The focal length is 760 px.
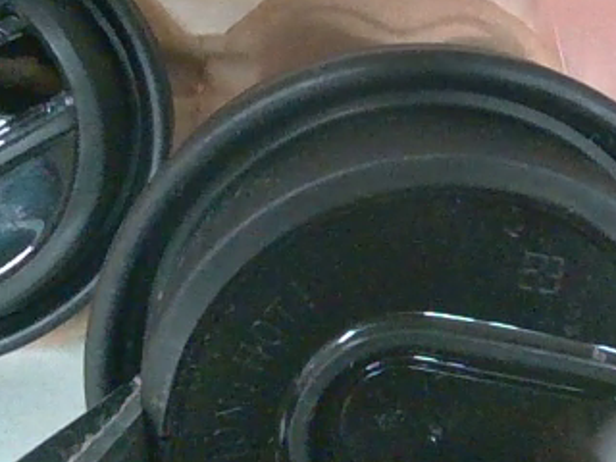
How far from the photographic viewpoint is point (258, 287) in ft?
0.278

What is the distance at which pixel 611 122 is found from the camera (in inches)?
3.52

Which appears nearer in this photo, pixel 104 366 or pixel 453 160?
pixel 453 160

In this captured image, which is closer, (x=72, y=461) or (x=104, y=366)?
(x=72, y=461)

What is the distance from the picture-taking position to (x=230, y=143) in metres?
0.093

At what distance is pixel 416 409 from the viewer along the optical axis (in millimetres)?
90

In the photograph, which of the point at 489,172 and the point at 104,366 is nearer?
the point at 489,172

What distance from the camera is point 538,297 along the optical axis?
86mm

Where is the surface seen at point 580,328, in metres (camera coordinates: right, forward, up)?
(0.032, 0.086, -0.011)

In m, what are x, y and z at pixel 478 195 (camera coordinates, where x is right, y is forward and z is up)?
(0.019, 0.081, 0.004)

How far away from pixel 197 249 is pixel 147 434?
2.2cm

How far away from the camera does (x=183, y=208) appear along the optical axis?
9.6cm

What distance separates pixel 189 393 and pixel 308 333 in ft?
0.048

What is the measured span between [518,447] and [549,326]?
0.016 metres

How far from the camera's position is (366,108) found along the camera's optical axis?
9.1 centimetres

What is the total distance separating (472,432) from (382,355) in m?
0.016

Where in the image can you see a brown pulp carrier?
[349, 16]

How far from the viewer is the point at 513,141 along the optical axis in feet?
0.276
